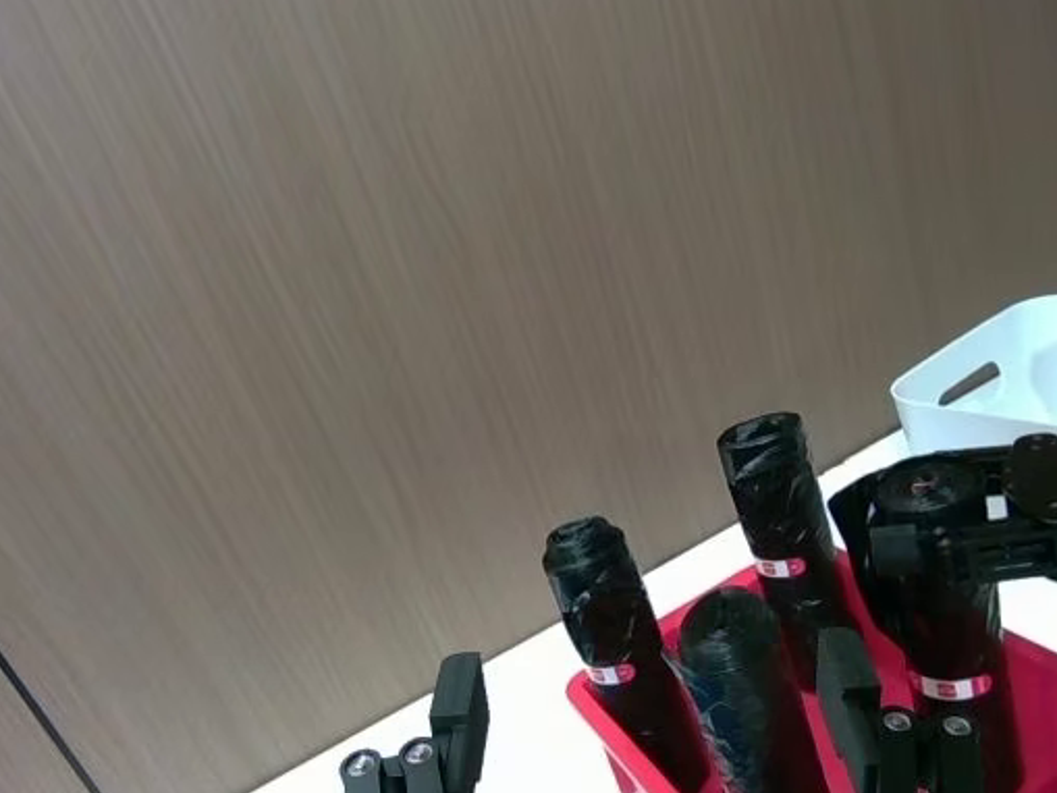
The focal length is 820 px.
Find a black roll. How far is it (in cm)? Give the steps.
Pixel: (740, 711)
Endpoints: (705, 738), (805, 709)
Apparent span = sqrt((805 - 705)^2 + (738 - 709)^2) = 104 px
Actual span ≈ 3.9 cm
Distance = focal length * actual span / apparent span = 820 * 3.9 / 104 = 30.8 cm
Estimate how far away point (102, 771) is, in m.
0.504
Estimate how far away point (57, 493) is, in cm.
46.6
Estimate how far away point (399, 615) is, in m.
0.572
